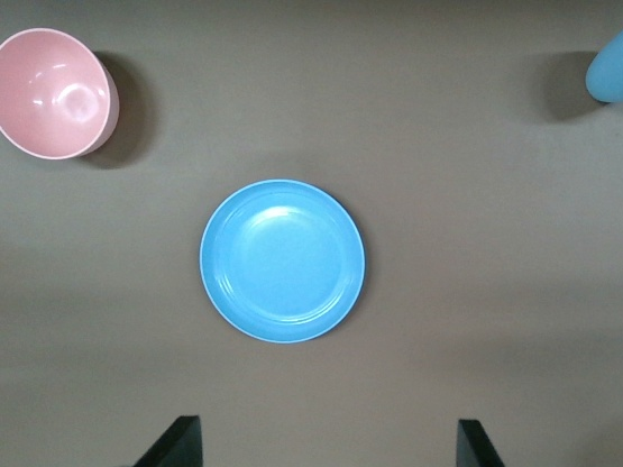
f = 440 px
How far from the tips of my gripper is the blue plate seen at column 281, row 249, in millimetres? -> 390 mm
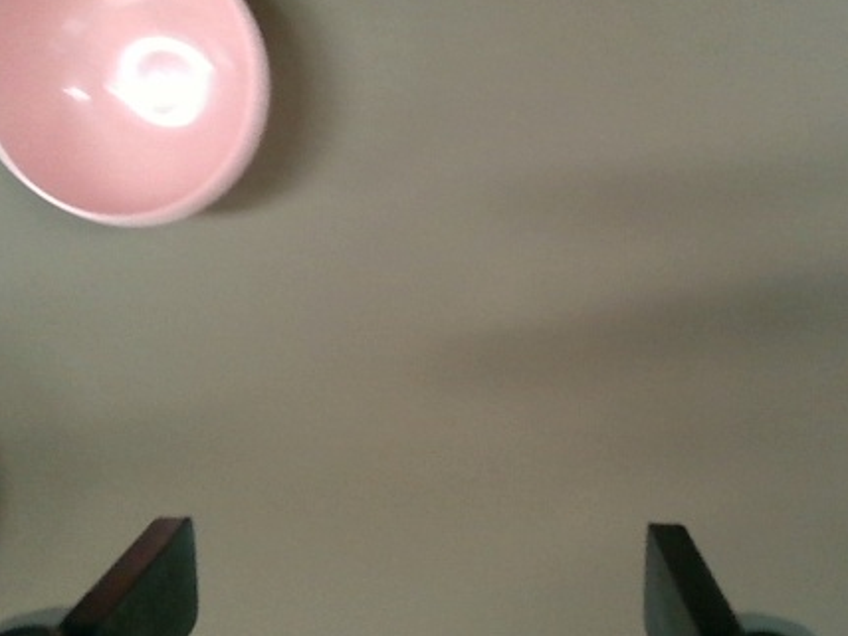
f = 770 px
How far from the tips of my gripper is the pink bowl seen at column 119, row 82, in millimetres? -> 322 mm
